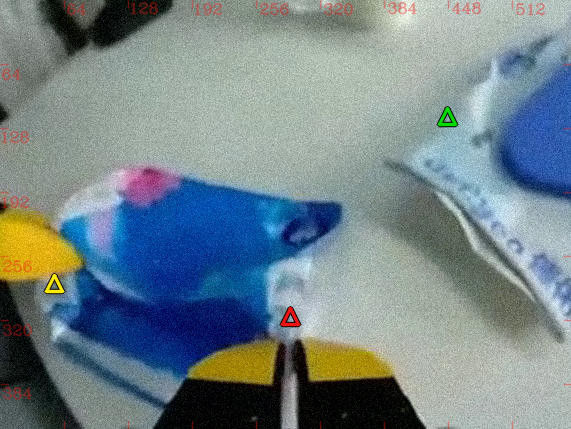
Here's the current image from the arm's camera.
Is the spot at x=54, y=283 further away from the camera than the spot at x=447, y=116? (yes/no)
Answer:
no
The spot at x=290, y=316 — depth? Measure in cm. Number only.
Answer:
12.8
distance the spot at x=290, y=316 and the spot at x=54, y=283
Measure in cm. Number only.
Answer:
11.7
